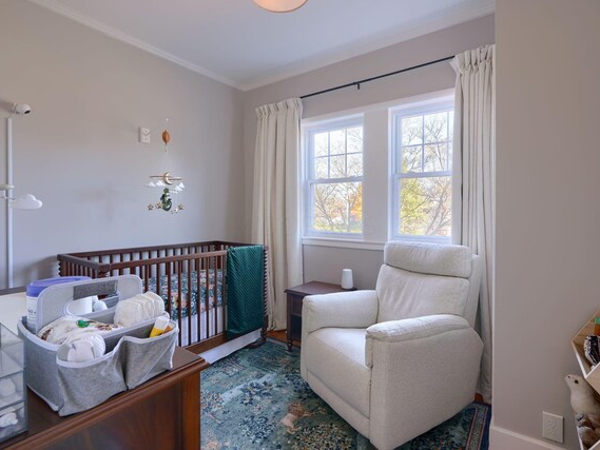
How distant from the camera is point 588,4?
1271 mm

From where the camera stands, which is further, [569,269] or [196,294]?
[196,294]

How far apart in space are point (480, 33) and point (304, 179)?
6.01ft

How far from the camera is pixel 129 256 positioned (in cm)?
275

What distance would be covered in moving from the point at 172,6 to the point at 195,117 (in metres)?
1.06

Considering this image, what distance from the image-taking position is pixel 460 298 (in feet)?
6.04

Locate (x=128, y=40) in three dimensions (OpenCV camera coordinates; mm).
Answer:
(-1394, -1500, 2651)

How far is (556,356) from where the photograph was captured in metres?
1.36

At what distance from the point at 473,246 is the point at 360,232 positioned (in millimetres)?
1020

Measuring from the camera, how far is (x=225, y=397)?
2.02 m

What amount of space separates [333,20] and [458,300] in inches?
83.9

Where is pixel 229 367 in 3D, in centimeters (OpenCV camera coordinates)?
(-53, 107, 243)

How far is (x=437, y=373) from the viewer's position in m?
1.55

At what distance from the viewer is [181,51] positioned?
287cm

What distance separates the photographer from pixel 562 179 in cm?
133

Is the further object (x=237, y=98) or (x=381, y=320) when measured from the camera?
(x=237, y=98)

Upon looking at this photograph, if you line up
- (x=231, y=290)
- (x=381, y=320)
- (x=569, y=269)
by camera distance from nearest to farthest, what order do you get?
(x=569, y=269)
(x=381, y=320)
(x=231, y=290)

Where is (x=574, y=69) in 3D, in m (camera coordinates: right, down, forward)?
(1.14, -0.65, 1.30)

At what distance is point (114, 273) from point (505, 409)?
2378 mm

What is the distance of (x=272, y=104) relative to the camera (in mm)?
3275

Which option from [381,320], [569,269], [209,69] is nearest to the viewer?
[569,269]

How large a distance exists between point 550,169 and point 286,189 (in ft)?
7.20
